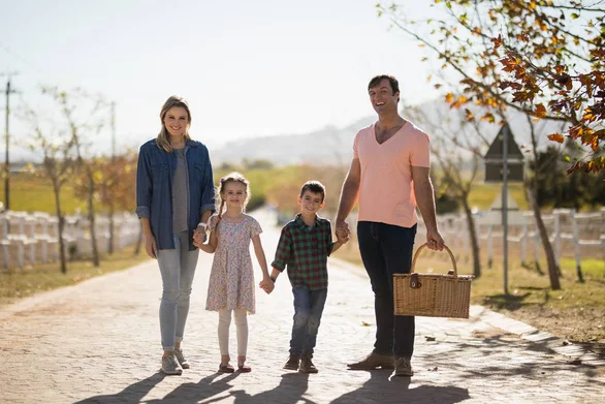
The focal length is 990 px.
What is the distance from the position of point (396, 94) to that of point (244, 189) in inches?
56.3

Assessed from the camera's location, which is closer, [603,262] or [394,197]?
[394,197]

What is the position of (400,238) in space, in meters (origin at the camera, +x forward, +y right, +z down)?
(7.74, 0.76, 0.28)

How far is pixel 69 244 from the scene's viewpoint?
3568 centimetres

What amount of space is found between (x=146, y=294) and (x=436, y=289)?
9617 mm

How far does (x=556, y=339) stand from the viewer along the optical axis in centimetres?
996

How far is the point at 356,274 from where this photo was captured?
2364 cm

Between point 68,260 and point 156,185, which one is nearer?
point 156,185

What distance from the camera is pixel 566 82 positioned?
772cm

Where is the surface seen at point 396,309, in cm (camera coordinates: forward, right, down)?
(743, 71, 81)

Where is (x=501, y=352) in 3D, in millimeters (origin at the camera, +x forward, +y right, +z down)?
(9079, 1827, 1386)

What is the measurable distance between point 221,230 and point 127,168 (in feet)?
128

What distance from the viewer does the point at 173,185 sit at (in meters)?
7.86

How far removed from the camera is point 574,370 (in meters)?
7.92

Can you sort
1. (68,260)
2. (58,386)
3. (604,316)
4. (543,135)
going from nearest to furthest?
1. (58,386)
2. (604,316)
3. (543,135)
4. (68,260)

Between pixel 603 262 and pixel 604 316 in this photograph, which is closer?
pixel 604 316

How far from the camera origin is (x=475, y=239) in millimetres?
24035

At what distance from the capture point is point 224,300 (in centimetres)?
786

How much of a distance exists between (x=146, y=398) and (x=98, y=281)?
14395 mm

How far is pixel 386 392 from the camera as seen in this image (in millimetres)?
6863

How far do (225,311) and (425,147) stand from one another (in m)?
2.05

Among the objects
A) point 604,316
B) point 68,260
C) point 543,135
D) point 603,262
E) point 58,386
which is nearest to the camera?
point 58,386

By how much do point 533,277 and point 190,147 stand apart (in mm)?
14373
